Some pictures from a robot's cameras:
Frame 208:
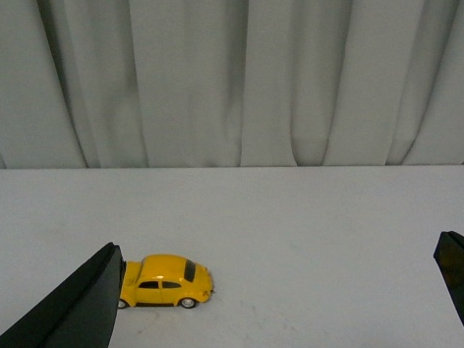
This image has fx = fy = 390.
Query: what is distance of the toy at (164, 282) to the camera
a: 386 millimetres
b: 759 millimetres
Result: a
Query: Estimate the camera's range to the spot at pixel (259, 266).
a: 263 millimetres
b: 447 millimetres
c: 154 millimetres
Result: b
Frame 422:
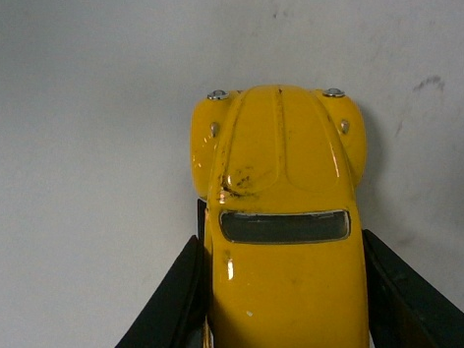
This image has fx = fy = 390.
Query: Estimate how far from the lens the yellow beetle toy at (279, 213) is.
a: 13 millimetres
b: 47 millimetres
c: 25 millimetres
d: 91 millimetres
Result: d
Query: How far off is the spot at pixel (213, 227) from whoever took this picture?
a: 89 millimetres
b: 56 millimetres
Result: a
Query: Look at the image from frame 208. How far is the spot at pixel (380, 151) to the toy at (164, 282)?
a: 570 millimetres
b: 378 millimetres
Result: b
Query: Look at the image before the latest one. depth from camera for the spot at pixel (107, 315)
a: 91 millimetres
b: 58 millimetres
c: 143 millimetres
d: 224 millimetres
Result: a
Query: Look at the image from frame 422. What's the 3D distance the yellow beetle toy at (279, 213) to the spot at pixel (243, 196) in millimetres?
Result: 9 millimetres
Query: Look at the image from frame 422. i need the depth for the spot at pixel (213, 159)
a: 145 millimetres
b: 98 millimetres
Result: b
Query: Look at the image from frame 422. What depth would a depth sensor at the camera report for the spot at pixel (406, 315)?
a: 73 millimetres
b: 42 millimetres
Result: a
